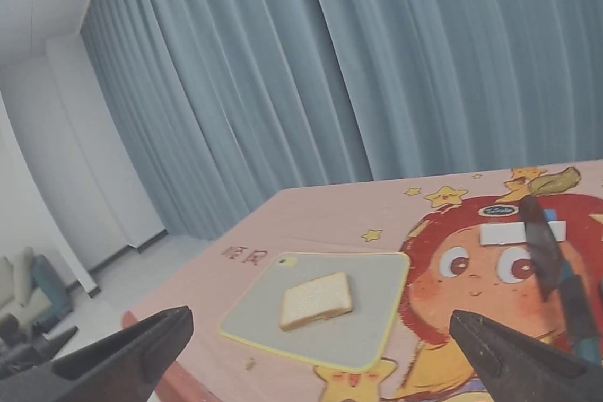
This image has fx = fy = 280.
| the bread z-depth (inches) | 14.0 |
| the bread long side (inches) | 3.9 |
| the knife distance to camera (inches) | 8.3 |
